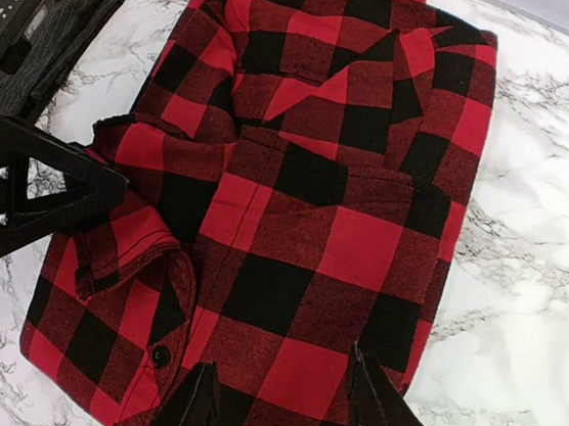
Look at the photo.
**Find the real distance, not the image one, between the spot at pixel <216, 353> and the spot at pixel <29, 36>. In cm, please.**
20.9 cm

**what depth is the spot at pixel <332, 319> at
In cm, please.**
It's 18.8 cm away.

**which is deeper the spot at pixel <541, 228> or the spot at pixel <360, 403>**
The spot at pixel <541, 228> is deeper.

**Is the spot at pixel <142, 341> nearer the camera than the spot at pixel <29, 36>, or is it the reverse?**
It looks like the spot at pixel <29, 36> is nearer.

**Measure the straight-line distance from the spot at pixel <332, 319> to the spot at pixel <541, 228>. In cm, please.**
Estimated: 15.7 cm.

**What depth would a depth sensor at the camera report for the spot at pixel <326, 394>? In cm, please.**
Roughly 17.8 cm.

